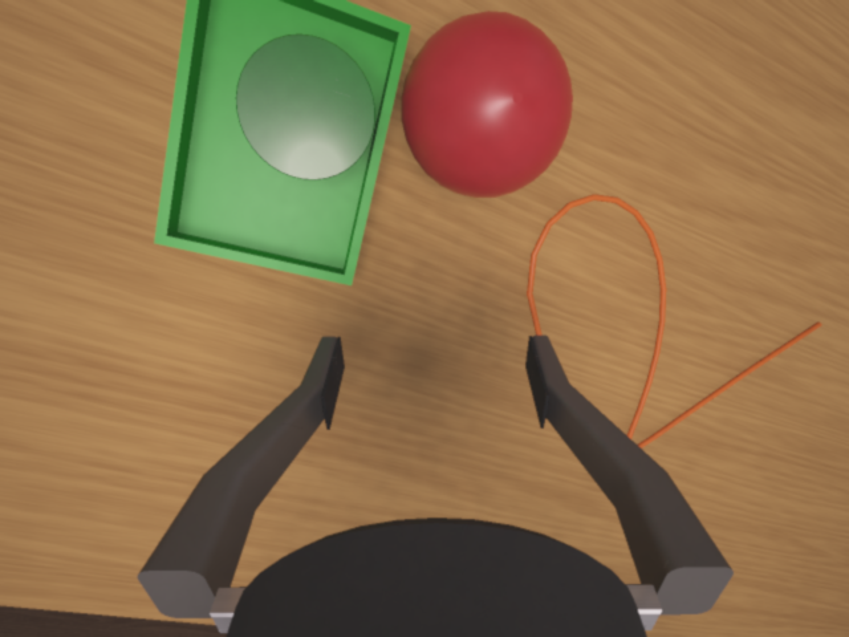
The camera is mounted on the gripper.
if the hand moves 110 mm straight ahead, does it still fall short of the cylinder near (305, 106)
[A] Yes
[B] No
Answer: B
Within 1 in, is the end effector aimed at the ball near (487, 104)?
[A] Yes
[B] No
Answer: B
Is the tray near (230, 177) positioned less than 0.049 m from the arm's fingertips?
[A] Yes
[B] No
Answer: B
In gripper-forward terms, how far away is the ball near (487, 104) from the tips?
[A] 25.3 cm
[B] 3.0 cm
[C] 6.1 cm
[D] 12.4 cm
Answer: B
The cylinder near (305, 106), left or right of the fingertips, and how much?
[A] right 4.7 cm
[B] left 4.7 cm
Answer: B
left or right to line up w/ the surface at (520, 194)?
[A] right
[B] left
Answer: A
